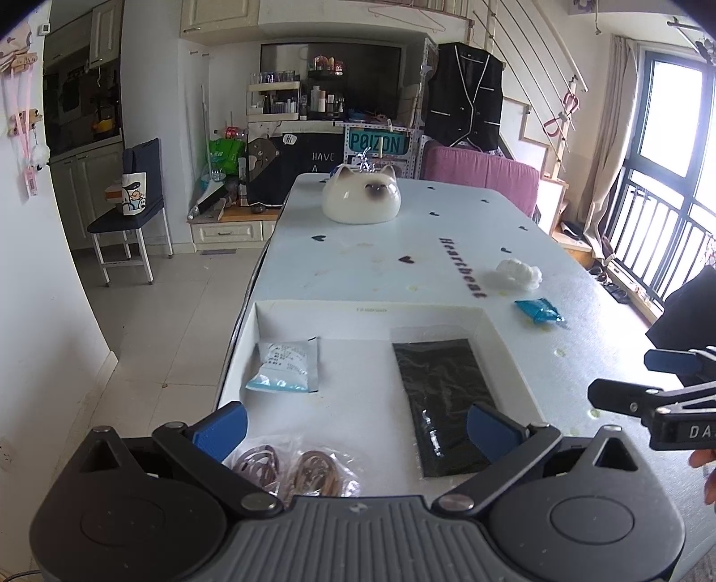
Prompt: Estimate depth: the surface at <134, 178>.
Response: around 1.346m

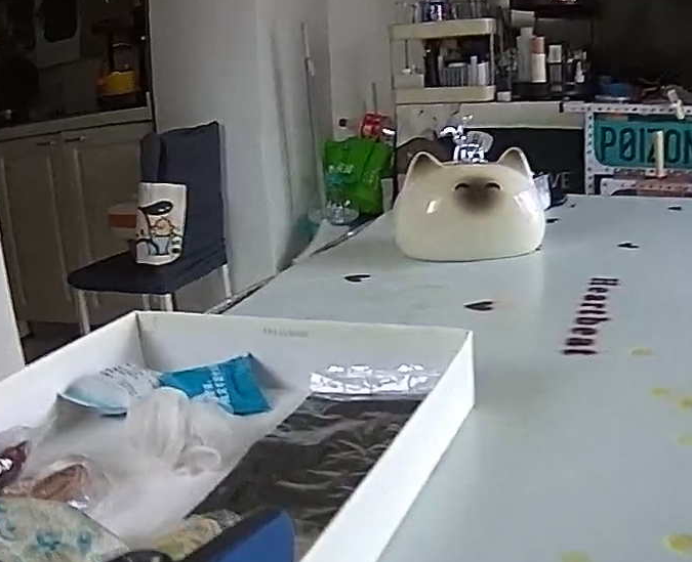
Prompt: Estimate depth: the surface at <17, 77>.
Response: around 3.201m

